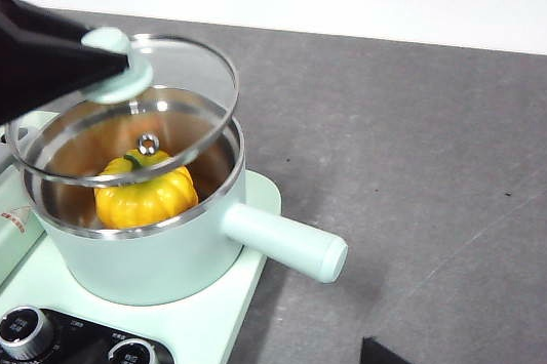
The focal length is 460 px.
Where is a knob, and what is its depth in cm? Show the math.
Position in the image: (25, 332)
Edge pixels: (5, 314), (43, 351)
Apparent span = √((43 - 5)² + (351 - 314)²) = 53 px
Physical span ≈ 3.7 cm
Distance = focal length × physical span / apparent span = 460 × 3.7 / 53 = 32.1 cm
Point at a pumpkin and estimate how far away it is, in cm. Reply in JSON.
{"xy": [148, 202], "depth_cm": 35.0}
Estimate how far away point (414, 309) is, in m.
0.391
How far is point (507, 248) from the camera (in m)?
0.425
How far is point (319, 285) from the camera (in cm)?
41.3
